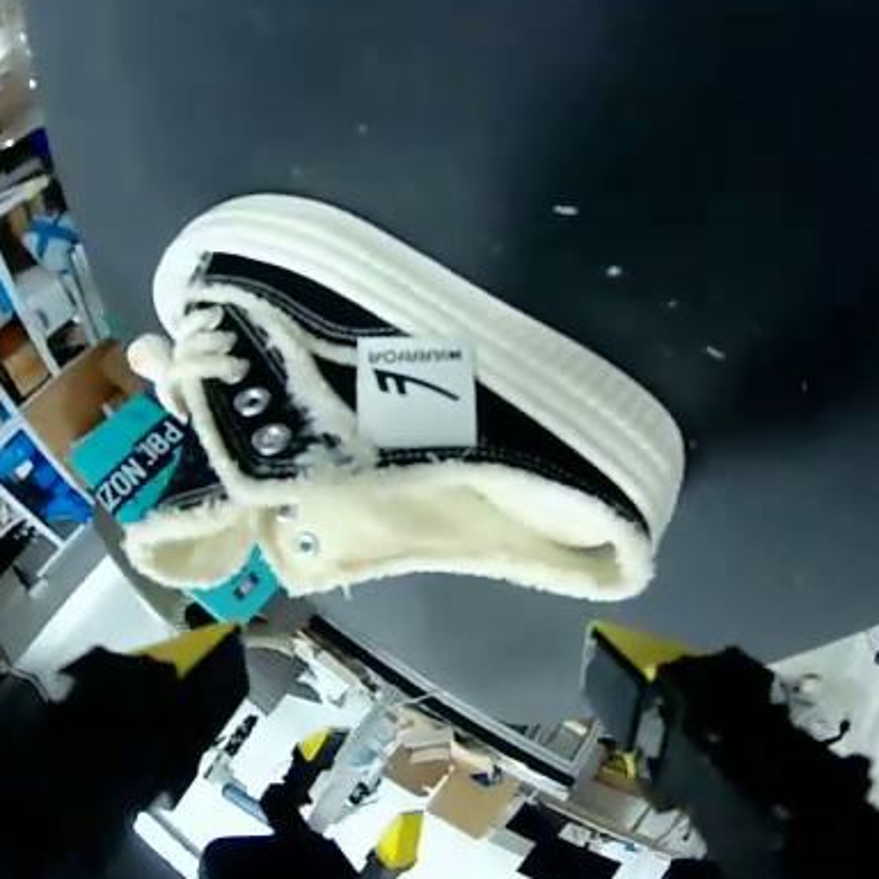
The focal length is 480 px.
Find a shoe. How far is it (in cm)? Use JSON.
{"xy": [502, 456], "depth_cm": 14.1}
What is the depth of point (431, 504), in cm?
20.5
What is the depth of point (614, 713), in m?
0.077
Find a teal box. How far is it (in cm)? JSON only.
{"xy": [131, 458], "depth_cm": 52.5}
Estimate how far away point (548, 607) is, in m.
0.307
